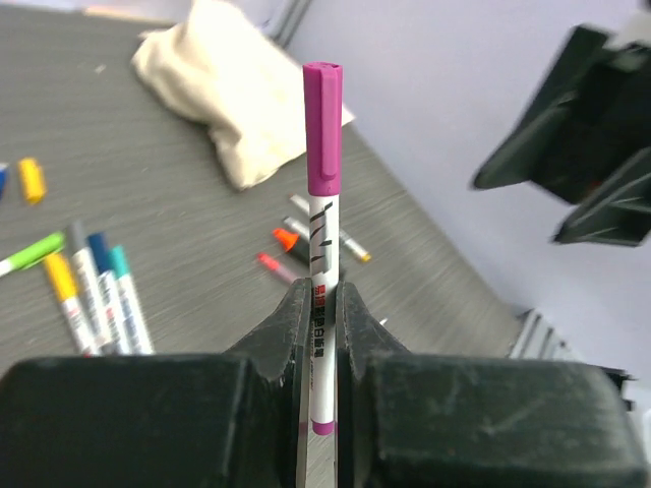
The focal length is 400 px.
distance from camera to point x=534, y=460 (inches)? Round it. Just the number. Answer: 1
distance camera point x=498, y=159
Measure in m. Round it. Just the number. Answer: 0.24
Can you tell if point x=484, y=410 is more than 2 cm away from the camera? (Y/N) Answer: Y
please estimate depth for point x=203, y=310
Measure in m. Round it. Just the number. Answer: 0.37
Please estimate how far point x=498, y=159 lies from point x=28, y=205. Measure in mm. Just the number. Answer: 369
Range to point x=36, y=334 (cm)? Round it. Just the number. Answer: 28
